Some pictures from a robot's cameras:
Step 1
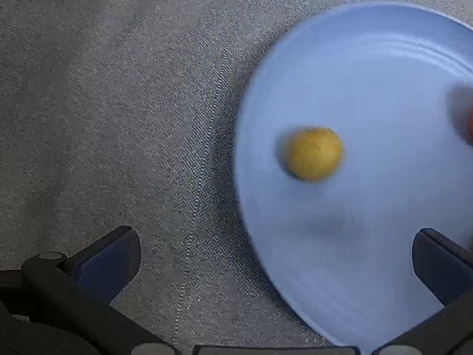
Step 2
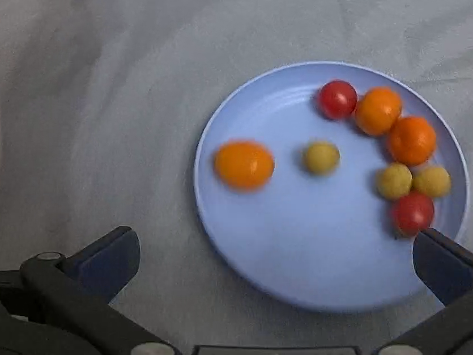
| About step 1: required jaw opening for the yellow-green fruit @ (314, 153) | 3.1cm |
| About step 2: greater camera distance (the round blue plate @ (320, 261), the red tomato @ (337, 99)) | the red tomato |
